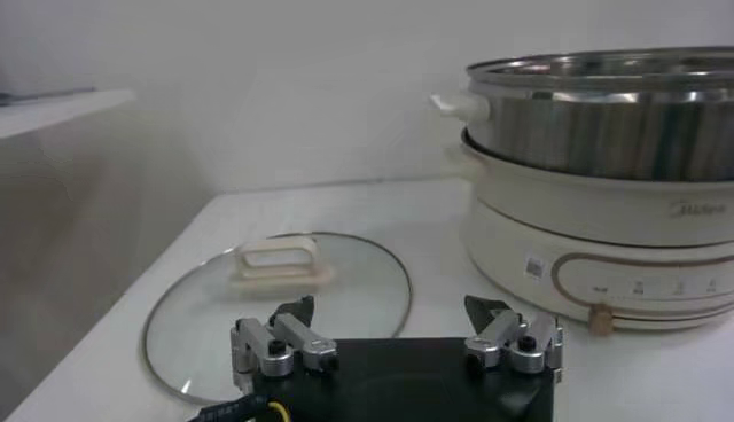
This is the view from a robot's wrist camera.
the depth at the spot at pixel (670,375)? (Unit: centimeters) Digits only.
29.7
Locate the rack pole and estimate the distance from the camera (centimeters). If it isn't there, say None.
None
How far back from the lens is the spot at pixel (32,352)? (Unit: centimeters) Digits only.
87.4
How far back from the spot at pixel (594,101) is the small white label at (536,267) along the optical axis? (Unit: centimeters) Digits only. If it isn't there, say None.
8.2
